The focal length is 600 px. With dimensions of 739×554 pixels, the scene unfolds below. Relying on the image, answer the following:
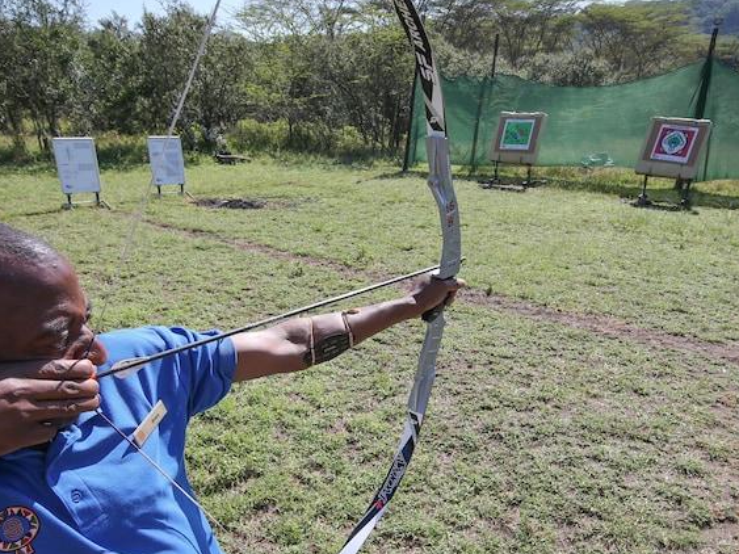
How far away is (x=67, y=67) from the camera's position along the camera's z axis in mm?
15102

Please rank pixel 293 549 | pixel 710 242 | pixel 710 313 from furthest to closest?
pixel 710 242 → pixel 710 313 → pixel 293 549

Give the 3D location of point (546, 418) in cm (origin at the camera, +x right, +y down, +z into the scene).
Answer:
(102, 82, 336)

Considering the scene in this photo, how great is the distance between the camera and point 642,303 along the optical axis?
5185 millimetres

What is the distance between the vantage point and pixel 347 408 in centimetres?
344

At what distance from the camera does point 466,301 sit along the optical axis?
204 inches

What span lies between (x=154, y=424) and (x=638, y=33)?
42.8 meters

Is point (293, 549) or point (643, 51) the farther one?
point (643, 51)

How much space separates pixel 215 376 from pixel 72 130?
16797 millimetres

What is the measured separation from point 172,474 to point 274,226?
7061mm

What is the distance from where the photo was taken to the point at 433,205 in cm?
916

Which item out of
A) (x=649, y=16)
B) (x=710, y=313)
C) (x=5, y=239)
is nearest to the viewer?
(x=5, y=239)

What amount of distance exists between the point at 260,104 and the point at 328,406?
51.5ft

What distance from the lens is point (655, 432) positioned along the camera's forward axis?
10.6ft

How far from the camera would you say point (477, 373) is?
390 centimetres

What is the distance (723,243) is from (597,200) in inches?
135

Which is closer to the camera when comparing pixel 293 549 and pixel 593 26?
pixel 293 549

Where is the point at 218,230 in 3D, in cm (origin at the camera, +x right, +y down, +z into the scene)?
(-192, -57, 771)

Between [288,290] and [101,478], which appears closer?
[101,478]

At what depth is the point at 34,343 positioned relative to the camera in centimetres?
86

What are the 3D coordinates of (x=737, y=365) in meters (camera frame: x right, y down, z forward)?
(2.55, 0.62, 4.07)

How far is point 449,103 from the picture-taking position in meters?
14.1

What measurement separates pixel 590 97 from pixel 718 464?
36.3 ft
